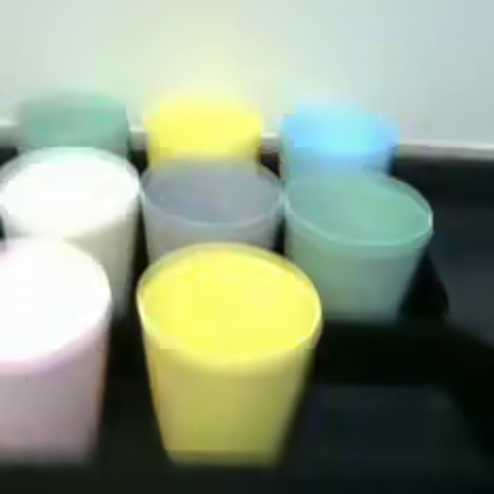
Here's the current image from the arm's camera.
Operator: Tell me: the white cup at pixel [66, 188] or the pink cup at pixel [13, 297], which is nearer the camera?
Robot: the pink cup
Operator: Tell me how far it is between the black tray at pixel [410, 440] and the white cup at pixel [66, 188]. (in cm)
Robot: 22.4 cm
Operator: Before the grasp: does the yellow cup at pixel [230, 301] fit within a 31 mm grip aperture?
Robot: no
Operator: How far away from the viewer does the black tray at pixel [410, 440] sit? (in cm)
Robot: 33.2 cm
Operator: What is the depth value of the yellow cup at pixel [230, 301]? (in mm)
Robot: 312 mm
